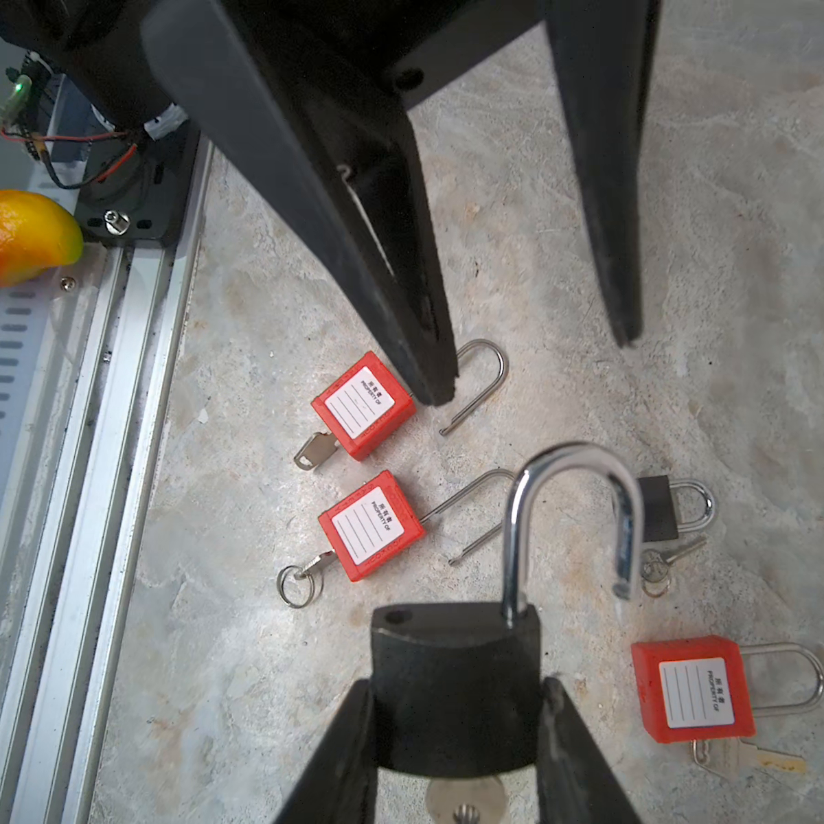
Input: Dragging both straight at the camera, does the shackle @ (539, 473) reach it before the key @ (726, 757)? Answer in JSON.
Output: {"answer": "yes"}
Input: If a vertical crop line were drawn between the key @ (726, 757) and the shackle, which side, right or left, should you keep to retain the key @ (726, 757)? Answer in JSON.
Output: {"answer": "right"}
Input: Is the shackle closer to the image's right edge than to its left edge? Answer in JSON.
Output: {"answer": "yes"}
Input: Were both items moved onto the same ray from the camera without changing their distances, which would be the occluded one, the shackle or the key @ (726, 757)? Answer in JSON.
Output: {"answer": "the key"}
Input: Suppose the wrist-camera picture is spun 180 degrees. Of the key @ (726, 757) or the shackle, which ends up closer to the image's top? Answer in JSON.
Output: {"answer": "the key"}
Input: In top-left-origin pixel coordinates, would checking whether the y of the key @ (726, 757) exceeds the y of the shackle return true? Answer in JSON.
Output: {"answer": "yes"}
